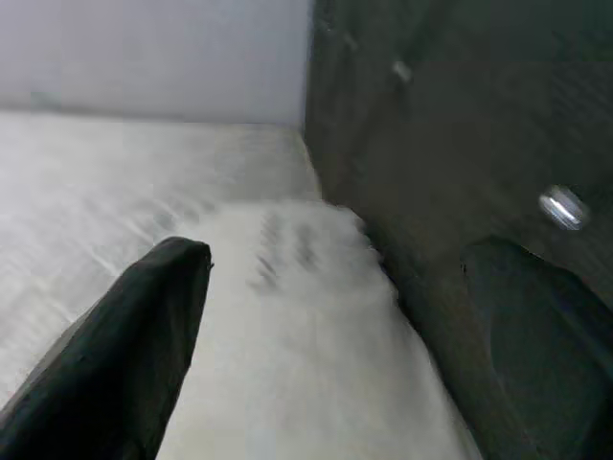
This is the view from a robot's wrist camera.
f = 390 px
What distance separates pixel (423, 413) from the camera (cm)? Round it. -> It's 29 centimetres away.
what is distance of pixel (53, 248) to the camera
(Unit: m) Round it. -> 0.68 metres from the camera.
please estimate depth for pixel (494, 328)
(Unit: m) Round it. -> I'd say 0.09 metres.
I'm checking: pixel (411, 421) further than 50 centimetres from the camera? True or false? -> False
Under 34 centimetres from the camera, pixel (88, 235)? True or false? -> False
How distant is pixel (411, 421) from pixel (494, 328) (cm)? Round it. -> My estimate is 23 centimetres.
